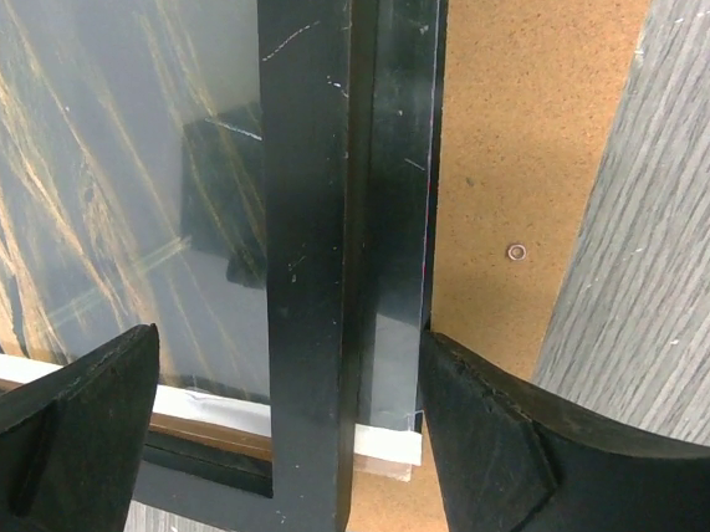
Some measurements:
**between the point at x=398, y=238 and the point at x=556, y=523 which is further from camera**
The point at x=398, y=238 is further.

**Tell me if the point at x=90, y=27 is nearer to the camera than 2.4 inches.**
No

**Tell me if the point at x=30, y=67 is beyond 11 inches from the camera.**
No

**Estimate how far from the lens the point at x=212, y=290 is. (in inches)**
6.4 inches.

